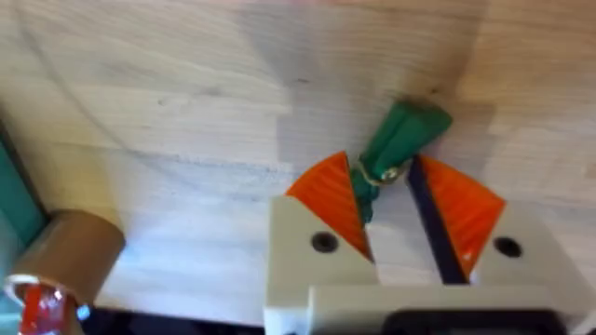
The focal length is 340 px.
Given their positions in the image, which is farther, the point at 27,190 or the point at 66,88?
the point at 27,190

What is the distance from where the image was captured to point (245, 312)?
1.000 feet

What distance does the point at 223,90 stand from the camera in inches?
7.00

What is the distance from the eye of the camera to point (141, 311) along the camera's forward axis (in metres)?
0.323

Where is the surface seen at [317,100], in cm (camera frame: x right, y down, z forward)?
(1.1, -3.6, 17.7)

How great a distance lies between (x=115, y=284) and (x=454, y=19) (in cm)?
32.1

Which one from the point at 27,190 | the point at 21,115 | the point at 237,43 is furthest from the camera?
the point at 27,190

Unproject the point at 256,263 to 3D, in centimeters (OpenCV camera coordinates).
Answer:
(-3.0, 7.2, 26.3)

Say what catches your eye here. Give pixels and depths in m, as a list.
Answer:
- vegetable (400, 140): 0.189 m

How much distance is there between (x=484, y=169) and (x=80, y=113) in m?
0.233

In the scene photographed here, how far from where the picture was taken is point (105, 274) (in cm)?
24.7

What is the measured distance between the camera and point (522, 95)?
0.166m

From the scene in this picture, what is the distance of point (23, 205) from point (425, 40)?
0.260m

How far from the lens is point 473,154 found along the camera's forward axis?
0.618ft

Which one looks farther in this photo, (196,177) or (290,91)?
(196,177)

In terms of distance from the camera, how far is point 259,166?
20.6 centimetres

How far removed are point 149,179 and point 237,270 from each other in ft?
0.333

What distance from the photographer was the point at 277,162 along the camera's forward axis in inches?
7.99
